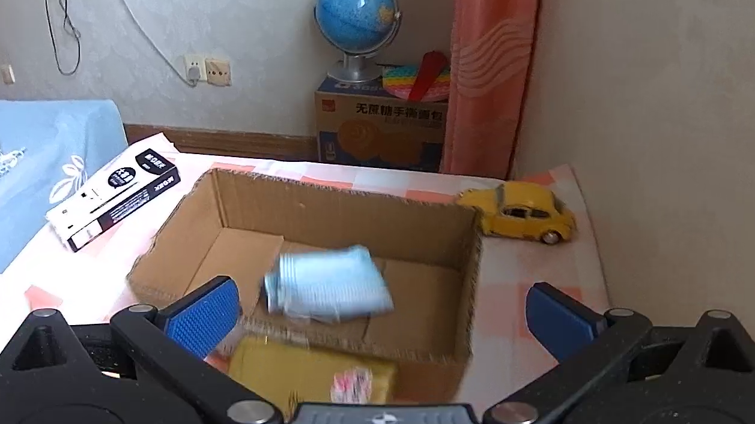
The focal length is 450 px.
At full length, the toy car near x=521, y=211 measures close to 12 centimeters.
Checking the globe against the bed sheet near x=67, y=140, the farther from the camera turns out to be the globe.
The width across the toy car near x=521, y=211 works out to 5 centimeters.
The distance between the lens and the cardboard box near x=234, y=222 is 39 centimeters.
